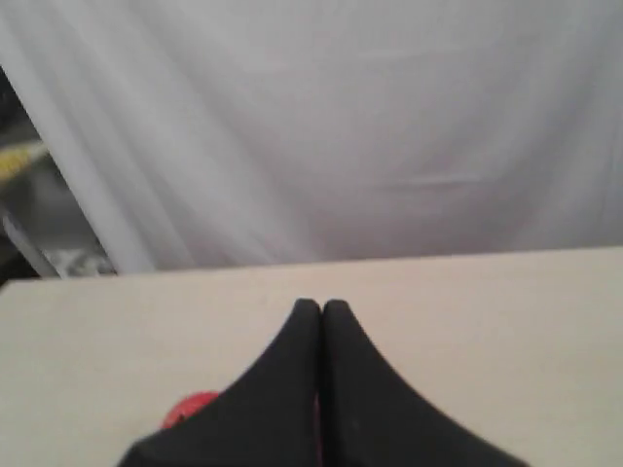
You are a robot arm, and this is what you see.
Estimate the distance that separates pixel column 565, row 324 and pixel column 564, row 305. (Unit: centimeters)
roughly 2.7 centimeters
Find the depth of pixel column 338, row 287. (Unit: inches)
roughly 25.3 inches
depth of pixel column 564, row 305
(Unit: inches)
roughly 20.3 inches
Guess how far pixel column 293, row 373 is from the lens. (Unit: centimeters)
roughly 8.1 centimeters
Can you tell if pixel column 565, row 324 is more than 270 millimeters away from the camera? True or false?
true
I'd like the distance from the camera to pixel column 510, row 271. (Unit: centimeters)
roughly 57.6 centimeters
